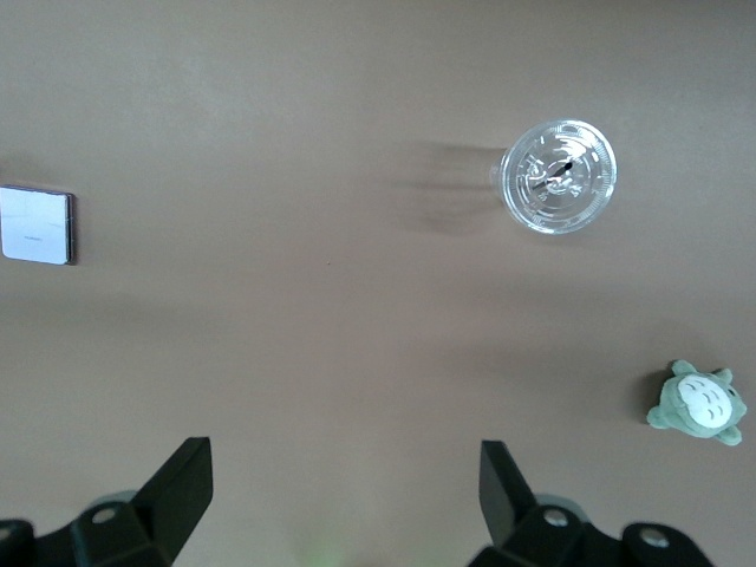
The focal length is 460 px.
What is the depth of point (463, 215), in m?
0.543
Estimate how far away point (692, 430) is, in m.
0.542
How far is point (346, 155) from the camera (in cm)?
52.7
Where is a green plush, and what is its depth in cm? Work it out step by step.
Pixel: (699, 404)
Endpoints: (692, 435), (707, 373)
Apparent size = √((707 - 692)² + (435 - 373)²) = 64 px
True size ≈ 7.7 cm
Distance from the camera = focal length · true size / apparent size = 460 · 7.7 / 64 = 55.3 cm
